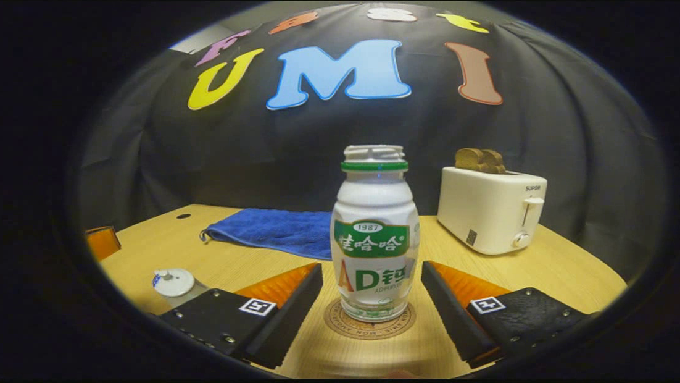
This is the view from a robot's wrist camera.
[request] Please report the distance between the lens and the spot at pixel <256, 186>. Give it in centimeters. Just the number.
[reply] 50.9
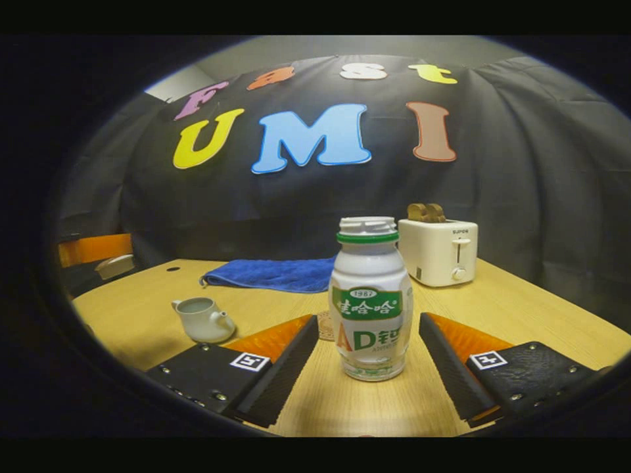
[request] Please report the distance between the lens and the spot at pixel <257, 197>. Give it in centimeters. Just the number.
[reply] 59.3
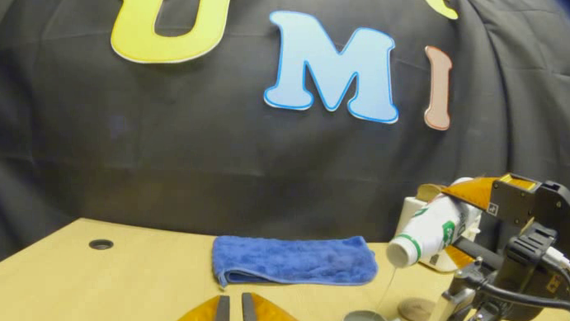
[request] Please report the distance between the lens and the spot at pixel <257, 187>. Give it in centimeters. Just the number.
[reply] 68.9
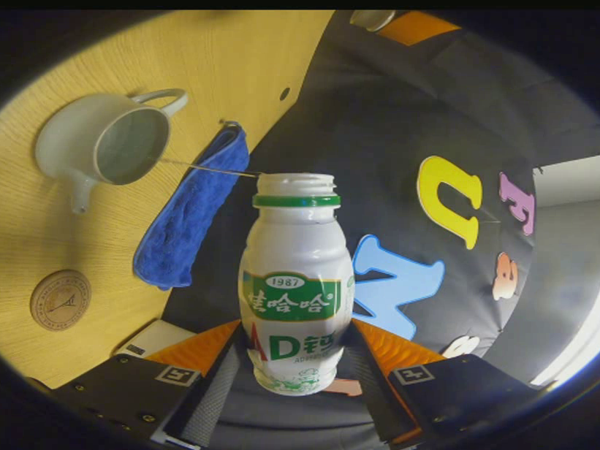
[request] Please report the distance between the lens and the spot at pixel <399, 345>. Give it in centimeters. Just the number.
[reply] 9.2
